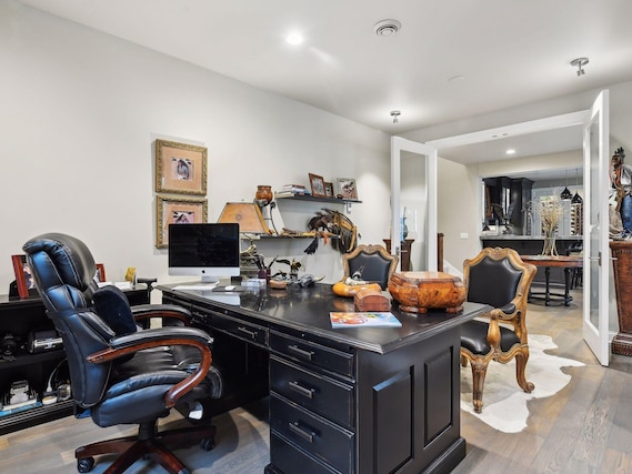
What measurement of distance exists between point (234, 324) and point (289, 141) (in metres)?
2.81

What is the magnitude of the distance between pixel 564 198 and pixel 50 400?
8.51 meters

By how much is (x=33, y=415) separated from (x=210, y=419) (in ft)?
3.59

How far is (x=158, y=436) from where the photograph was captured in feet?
6.10

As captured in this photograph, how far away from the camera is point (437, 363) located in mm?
1682

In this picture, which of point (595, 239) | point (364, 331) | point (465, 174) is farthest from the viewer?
point (465, 174)

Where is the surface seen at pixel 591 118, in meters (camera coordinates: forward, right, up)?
(3.51, 2.67, 1.15)

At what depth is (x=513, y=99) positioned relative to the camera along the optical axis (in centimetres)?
419

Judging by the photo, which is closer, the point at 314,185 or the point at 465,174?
the point at 314,185

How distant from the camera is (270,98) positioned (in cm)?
399

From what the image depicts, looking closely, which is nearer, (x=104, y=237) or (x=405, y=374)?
(x=405, y=374)

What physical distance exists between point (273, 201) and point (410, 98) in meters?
1.96

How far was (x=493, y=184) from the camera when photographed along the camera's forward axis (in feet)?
26.7

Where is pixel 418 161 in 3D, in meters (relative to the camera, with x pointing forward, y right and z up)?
(4.87, 1.37, 1.01)

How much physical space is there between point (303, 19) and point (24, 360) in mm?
2913

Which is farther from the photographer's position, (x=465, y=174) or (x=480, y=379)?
(x=465, y=174)

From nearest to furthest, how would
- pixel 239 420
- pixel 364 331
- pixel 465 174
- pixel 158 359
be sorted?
pixel 364 331
pixel 158 359
pixel 239 420
pixel 465 174

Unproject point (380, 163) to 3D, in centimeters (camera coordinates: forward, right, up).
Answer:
(543, 96, 109)

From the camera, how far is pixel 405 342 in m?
1.32

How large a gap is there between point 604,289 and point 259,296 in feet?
9.91

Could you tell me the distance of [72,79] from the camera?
105 inches

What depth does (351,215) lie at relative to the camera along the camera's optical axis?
16.3ft

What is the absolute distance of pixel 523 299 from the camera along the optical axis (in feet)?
8.36
